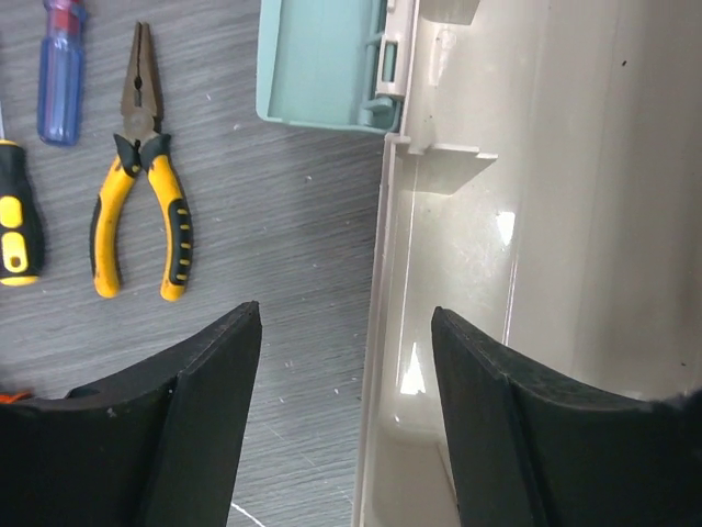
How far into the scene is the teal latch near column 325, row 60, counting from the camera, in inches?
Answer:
I'd estimate 6.3 in.
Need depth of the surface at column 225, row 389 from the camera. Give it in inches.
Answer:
Depth: 4.3 in.
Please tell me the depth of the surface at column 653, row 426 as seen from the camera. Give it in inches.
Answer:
Depth: 1.8 in.
